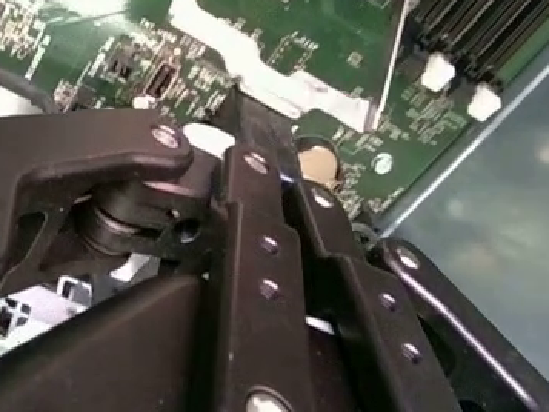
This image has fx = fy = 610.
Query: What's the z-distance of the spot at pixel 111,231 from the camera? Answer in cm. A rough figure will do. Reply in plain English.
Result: Measured from the camera, the spot at pixel 111,231 is 11 centimetres away.
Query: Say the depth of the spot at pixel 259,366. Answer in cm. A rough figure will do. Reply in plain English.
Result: The estimated depth of the spot at pixel 259,366 from the camera is 7 centimetres.
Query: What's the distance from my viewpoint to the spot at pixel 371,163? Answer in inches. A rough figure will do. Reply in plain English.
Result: From the viewpoint of this photo, the spot at pixel 371,163 is 9 inches away.
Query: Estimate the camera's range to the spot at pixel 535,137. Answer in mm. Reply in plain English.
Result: Along the camera's viewing axis, the spot at pixel 535,137 is 201 millimetres out.
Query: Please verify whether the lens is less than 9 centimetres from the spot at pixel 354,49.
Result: No
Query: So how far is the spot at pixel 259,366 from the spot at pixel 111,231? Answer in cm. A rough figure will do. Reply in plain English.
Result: The 3D distance between the spot at pixel 259,366 and the spot at pixel 111,231 comes to 5 centimetres.
